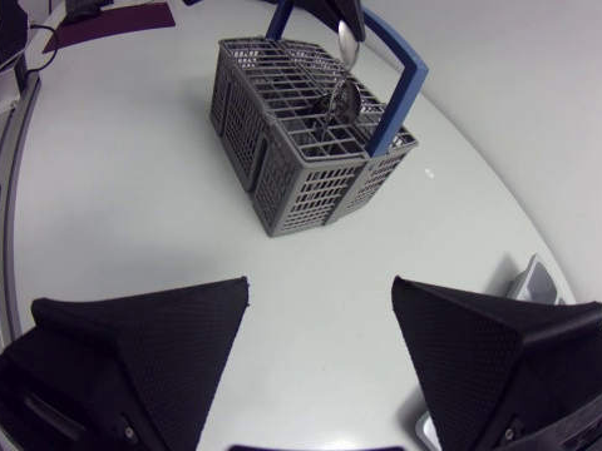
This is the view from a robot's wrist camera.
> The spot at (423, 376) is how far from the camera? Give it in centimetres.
9 cm
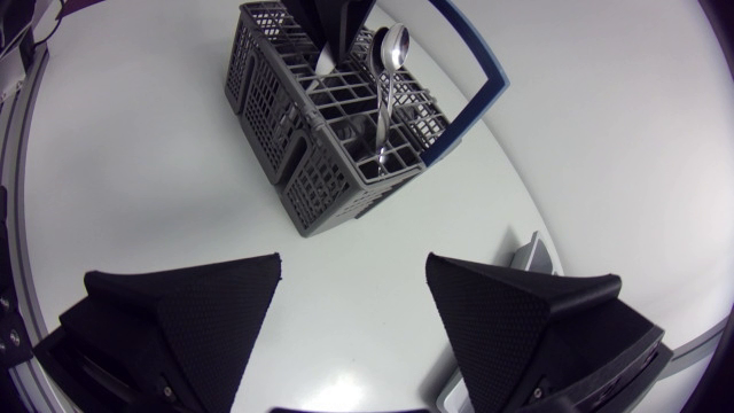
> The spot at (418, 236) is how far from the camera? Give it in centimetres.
32 cm
